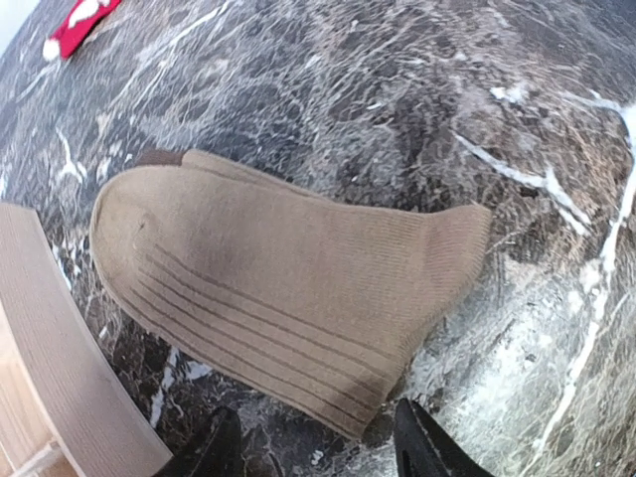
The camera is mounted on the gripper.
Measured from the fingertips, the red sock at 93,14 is 31.9 cm away.
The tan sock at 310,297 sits 4.4 cm from the gripper's fingertips.
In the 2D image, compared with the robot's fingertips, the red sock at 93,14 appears higher.
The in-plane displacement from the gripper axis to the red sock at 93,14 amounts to 18.1 cm to the left and 17.4 cm up.
